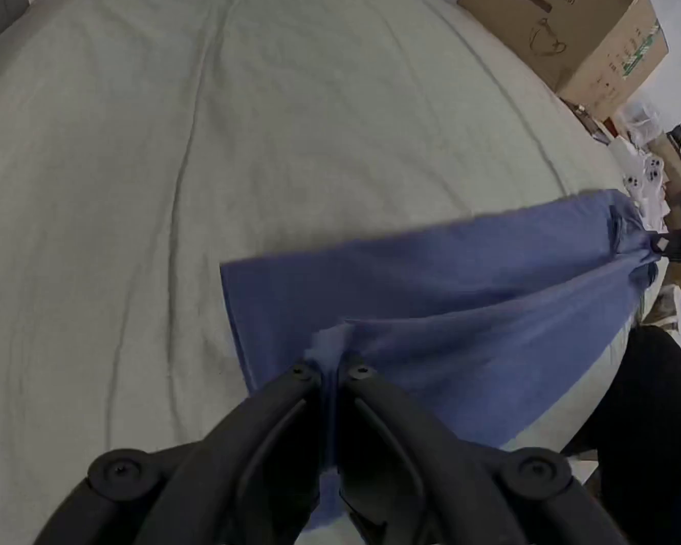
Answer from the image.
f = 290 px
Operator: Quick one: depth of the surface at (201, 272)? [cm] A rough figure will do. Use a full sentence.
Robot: The z-distance from the camera to the surface at (201, 272) is 16 cm.
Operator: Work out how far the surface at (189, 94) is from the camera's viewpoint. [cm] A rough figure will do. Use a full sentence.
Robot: The surface at (189, 94) is at a depth of 21 cm.
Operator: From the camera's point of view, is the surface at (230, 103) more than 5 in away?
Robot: yes
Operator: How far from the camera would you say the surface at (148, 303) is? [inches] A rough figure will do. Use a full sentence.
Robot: The camera is separated from the surface at (148, 303) by 6 in.
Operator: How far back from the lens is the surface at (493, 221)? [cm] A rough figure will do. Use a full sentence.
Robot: Relative to the camera, the surface at (493, 221) sits at a depth of 26 cm.
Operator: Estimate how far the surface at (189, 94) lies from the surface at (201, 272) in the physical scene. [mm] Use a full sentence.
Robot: The Euclidean distance from the surface at (201, 272) to the surface at (189, 94) measures 178 mm.
